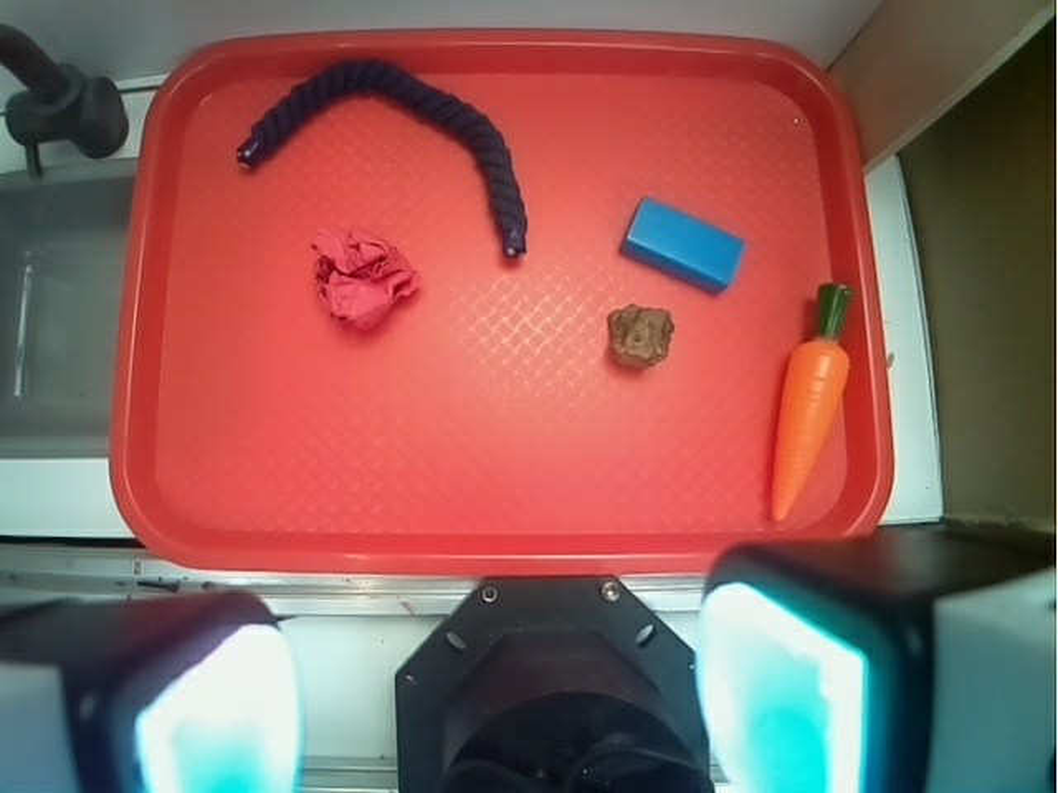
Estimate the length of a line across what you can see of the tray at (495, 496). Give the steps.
Physical span ~ 40.4 cm
Edges: (124, 303), (876, 303)
Span in pixels = 876 - 124 = 752 px
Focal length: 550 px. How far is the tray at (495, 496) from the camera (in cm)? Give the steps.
Depth = focal length * physical span / span in pixels = 550 * 40.4 / 752 = 29.5 cm
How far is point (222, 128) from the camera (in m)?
0.30
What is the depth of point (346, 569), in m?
0.27
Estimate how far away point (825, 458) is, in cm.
29.1
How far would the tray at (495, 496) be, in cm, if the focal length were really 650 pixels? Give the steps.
Depth = focal length * physical span / span in pixels = 650 * 40.4 / 752 = 34.9 cm
